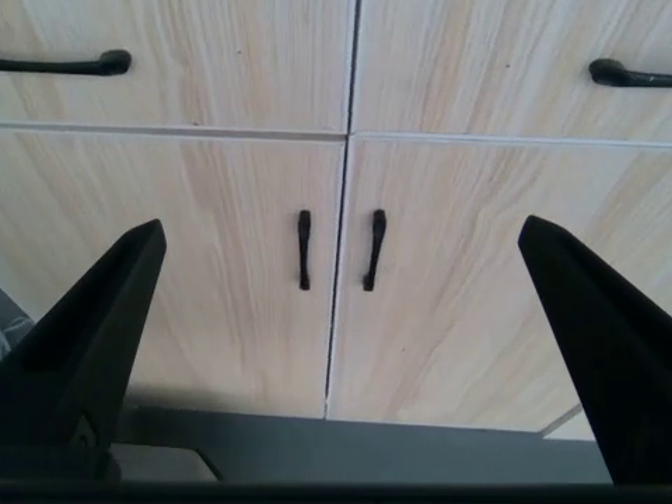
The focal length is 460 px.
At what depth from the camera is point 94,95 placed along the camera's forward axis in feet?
1.15

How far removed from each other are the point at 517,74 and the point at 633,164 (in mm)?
170

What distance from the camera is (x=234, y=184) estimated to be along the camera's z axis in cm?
44.3

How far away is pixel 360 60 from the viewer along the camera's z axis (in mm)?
332

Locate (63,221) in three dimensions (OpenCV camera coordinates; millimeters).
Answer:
(-308, -34, 495)

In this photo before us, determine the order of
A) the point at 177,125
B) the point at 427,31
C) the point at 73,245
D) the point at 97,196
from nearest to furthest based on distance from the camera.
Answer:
the point at 427,31
the point at 177,125
the point at 97,196
the point at 73,245

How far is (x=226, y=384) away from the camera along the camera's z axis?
873 millimetres

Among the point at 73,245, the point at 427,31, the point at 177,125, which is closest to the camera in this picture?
the point at 427,31

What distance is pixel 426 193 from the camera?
0.47 metres

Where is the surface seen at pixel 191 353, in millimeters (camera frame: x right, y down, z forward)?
(-248, 174, 764)

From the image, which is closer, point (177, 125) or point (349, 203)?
point (177, 125)

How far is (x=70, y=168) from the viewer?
1.383ft

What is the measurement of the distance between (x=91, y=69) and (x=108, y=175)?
0.14m

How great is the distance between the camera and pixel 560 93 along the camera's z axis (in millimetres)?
376

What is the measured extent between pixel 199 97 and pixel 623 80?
0.32 meters

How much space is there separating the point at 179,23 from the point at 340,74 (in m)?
0.12

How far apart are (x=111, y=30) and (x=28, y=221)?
0.30 m

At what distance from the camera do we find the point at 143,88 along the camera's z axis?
1.133 feet

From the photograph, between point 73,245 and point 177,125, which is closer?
point 177,125

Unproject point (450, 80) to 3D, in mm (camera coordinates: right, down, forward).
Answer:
(88, -133, 356)

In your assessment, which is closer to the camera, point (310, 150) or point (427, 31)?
point (427, 31)

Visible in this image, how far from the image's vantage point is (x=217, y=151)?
0.41 m

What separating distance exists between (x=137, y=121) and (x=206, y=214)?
0.441ft
